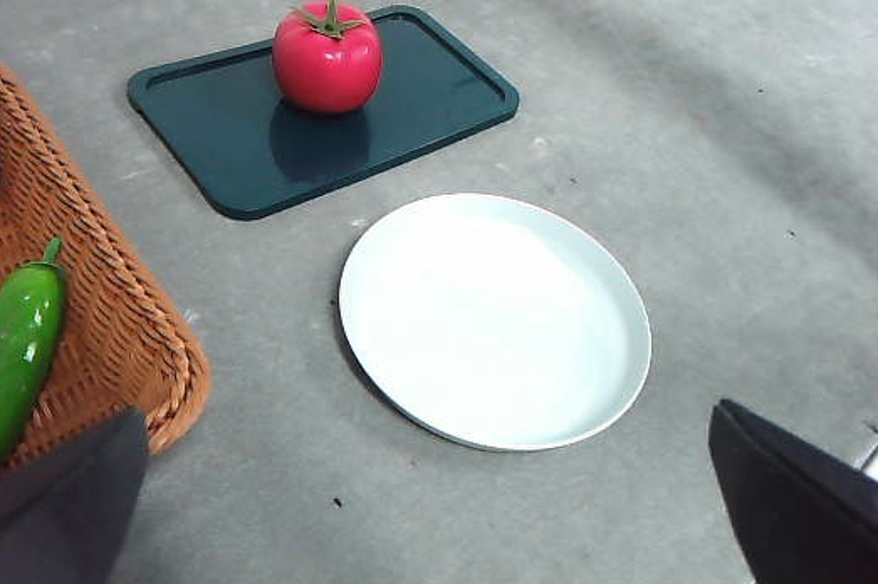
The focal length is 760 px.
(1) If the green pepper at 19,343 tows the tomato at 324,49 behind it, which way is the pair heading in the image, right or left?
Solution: left
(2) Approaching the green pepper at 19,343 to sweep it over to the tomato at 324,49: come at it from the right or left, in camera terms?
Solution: left
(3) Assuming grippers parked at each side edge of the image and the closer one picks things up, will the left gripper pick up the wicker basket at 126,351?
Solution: yes
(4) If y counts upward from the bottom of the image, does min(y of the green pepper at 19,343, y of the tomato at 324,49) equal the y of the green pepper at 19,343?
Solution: yes
